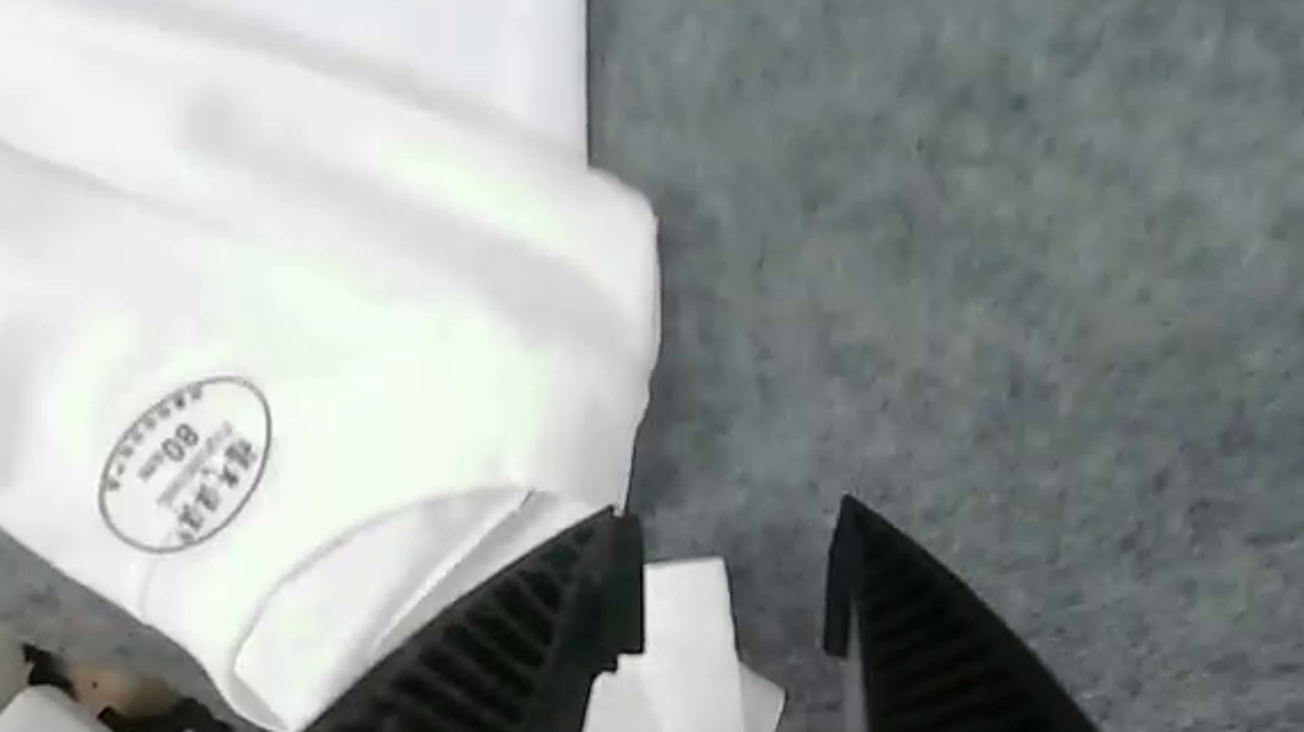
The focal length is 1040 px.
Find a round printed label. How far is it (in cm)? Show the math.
Location: (184, 466)
Edges: (117, 536), (261, 392)
Size in pixels = sqrt((261 - 117)**2 + (536 - 392)**2) = 204 px
Physical size ~ 4.0 cm
Distance = focal length * physical size / size in pixels = 1040 * 4.0 / 204 = 20.4 cm
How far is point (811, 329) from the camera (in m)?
0.19
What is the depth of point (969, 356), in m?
0.18
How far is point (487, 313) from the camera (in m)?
0.18
